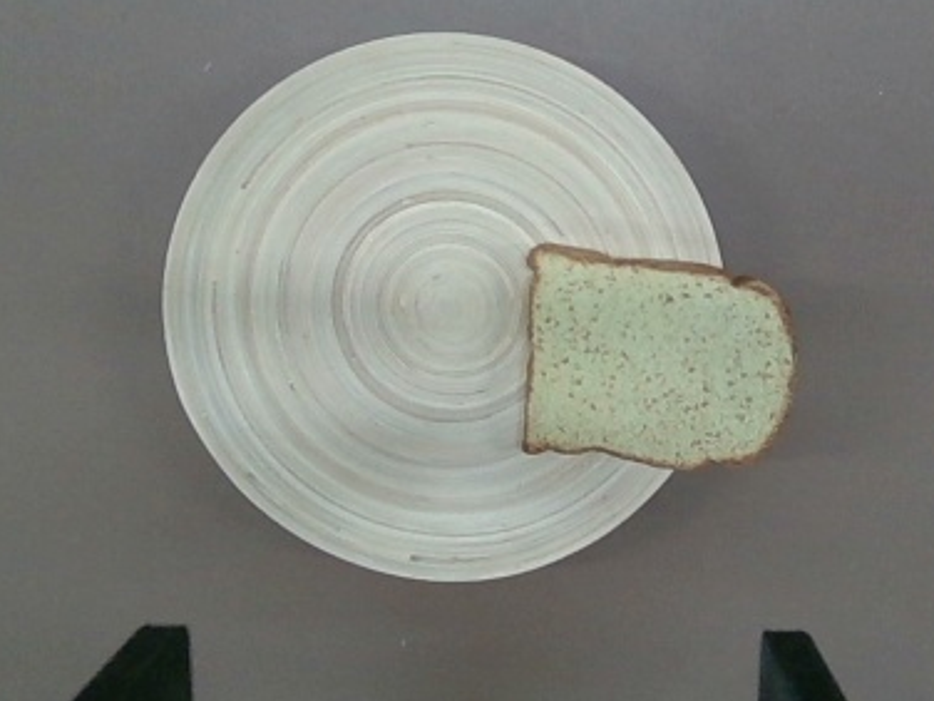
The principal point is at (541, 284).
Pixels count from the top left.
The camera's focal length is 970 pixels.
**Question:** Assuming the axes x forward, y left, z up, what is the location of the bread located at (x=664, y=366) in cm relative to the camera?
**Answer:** (50.5, -6.4, -4.3)

